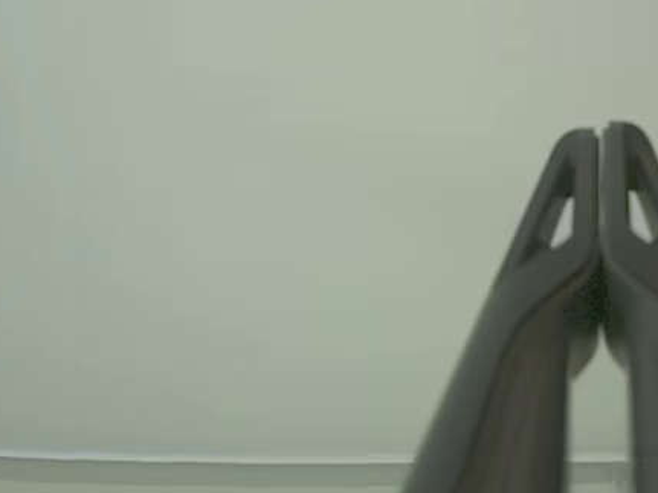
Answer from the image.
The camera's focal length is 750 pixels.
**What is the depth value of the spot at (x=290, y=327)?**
866 mm

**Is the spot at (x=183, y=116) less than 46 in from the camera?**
yes

